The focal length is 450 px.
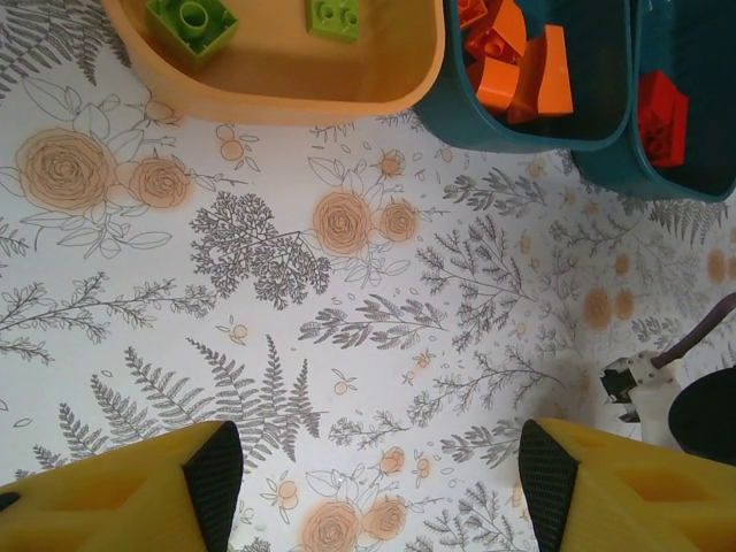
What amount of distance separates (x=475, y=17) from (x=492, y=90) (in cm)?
5.2

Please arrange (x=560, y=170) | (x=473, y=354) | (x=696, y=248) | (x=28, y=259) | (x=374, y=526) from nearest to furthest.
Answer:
(x=28, y=259), (x=374, y=526), (x=473, y=354), (x=560, y=170), (x=696, y=248)

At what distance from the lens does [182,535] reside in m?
0.068

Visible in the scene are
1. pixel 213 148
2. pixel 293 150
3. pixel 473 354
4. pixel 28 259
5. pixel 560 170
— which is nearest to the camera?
pixel 28 259

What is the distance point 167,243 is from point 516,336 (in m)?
0.261

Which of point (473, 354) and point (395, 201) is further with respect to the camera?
point (473, 354)

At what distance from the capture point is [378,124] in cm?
29.7

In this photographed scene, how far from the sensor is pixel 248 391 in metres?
0.255

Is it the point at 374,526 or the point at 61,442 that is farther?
the point at 374,526

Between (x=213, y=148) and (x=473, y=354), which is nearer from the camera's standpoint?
(x=213, y=148)

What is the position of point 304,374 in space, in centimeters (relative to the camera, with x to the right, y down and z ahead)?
(-4.1, 5.9, 27.1)

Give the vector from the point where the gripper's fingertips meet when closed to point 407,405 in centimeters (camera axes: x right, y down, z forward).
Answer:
(2.3, 5.3, 21.2)

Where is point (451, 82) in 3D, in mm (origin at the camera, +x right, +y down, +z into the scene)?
(45, -110, 253)

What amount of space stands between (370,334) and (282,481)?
0.338 ft

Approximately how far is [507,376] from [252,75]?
0.909 feet

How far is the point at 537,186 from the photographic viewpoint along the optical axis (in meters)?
0.367

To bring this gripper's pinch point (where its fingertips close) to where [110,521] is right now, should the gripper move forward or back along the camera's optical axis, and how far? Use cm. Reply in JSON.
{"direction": "back", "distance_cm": 3.7}

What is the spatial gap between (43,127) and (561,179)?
36.1 centimetres

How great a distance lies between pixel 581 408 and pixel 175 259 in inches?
13.80

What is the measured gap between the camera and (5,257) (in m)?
0.203

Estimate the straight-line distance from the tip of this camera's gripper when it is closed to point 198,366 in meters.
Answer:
0.178

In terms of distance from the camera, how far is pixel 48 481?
2.62 inches

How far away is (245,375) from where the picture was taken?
25.4 centimetres

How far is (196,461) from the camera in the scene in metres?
0.073

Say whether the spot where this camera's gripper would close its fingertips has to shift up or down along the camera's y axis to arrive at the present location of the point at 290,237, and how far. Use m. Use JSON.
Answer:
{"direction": "up", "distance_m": 0.058}

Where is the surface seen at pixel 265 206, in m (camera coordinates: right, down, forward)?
(-0.062, -0.041, 0.260)

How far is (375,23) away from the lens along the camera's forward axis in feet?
0.912
